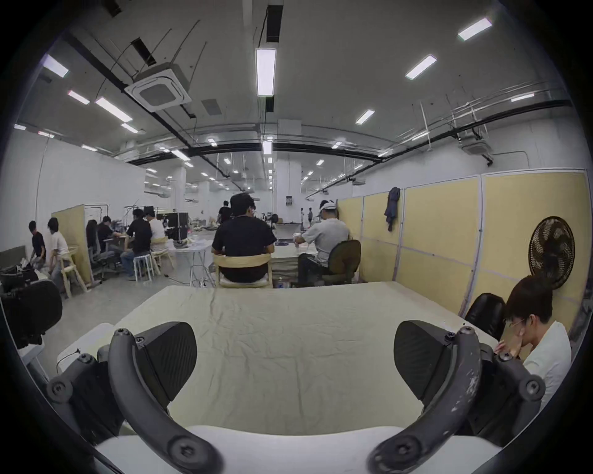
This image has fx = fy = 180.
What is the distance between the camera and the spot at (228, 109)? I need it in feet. About 17.0 ft.
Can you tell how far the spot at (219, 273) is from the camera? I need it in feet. About 5.1 ft.
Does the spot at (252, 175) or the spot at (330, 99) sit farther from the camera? The spot at (252, 175).
